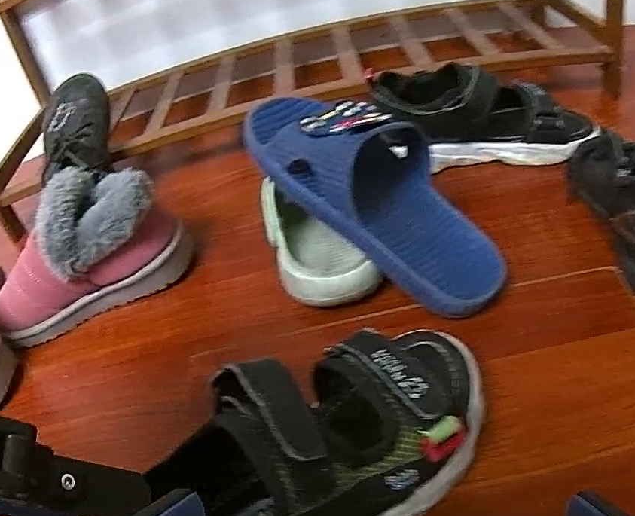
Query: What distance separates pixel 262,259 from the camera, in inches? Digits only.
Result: 17
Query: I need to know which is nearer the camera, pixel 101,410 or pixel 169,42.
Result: pixel 101,410
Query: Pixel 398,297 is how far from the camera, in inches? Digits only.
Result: 14
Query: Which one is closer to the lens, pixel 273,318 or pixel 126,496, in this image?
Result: pixel 126,496
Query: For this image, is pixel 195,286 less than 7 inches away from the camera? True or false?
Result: False.
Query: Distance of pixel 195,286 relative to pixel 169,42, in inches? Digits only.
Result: 17
